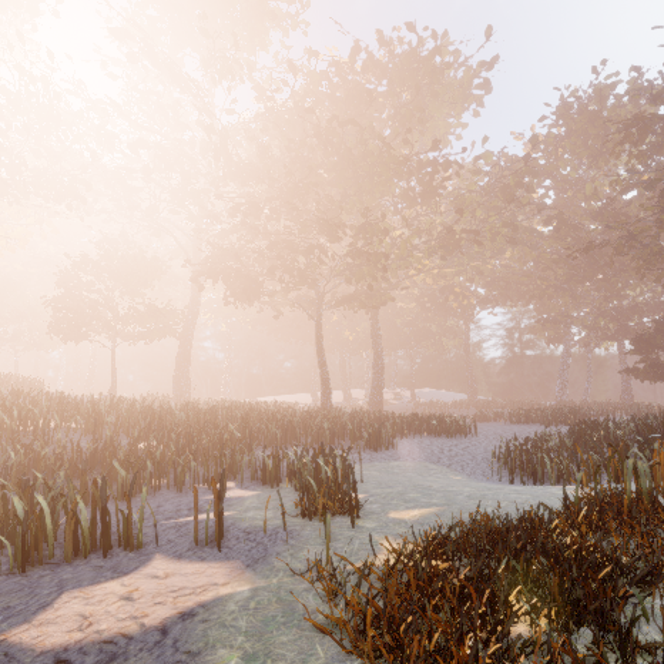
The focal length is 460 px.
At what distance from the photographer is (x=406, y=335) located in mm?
67159

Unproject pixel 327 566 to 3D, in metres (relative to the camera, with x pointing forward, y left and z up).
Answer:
(5.35, 0.06, -2.87)

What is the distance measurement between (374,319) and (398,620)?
41209 mm

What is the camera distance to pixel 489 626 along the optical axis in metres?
4.02

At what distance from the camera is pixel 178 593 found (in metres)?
5.14

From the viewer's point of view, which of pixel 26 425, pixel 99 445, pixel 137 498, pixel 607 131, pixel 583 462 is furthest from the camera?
pixel 607 131

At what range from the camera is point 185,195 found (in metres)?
36.8

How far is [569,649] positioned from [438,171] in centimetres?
3366

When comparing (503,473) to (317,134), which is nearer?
(503,473)

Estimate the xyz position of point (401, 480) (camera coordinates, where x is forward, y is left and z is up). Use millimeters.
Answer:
(13132, -2054, -4433)

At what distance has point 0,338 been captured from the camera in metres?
48.2

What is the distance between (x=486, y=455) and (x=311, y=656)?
59.2ft

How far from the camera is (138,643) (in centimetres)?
402

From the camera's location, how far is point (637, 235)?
103ft

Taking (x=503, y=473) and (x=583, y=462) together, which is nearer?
(x=583, y=462)

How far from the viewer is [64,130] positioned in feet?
93.6

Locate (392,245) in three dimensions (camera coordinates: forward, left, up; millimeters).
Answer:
(34935, -4608, 6350)

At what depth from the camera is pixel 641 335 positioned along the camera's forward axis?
1435 inches

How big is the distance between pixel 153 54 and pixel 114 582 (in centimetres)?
3259

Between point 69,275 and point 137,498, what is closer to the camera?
point 137,498

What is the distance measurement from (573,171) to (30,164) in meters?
49.8

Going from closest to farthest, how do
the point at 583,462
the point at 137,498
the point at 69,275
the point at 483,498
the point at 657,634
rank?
the point at 657,634
the point at 483,498
the point at 583,462
the point at 137,498
the point at 69,275

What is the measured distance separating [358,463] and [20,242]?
31.3m
